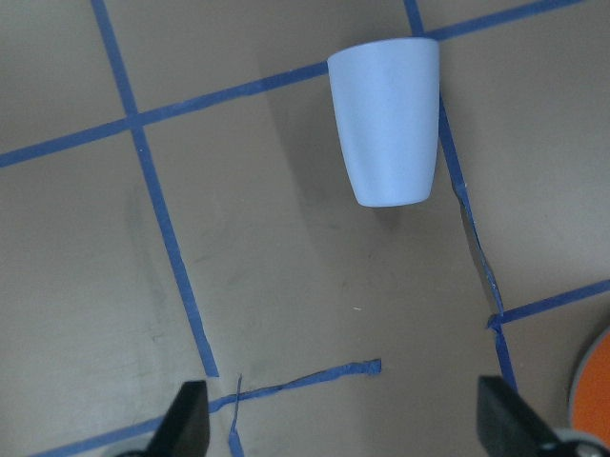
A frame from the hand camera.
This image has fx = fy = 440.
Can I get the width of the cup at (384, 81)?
6.9 centimeters
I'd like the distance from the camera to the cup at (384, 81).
28.9 centimeters
